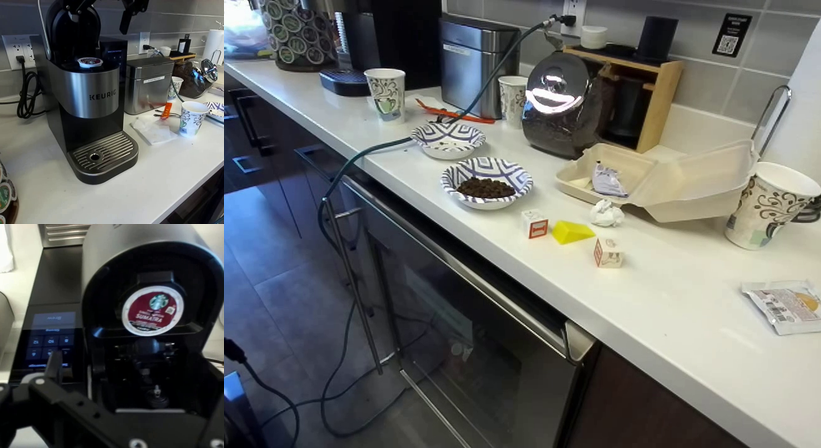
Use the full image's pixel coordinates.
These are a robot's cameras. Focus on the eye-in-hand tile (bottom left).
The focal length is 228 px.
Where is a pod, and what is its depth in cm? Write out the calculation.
Position in the image: (152, 311)
Opposite edges: (121, 310), (183, 310)
Size in pixels = 183 - 121 = 62 px
True size ≈ 5.1 cm
Distance = focal length × true size / size in pixels = 228 × 5.1 / 62 = 18.8 cm
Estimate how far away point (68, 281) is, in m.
0.346
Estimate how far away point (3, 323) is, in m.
0.534
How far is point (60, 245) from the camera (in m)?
0.418
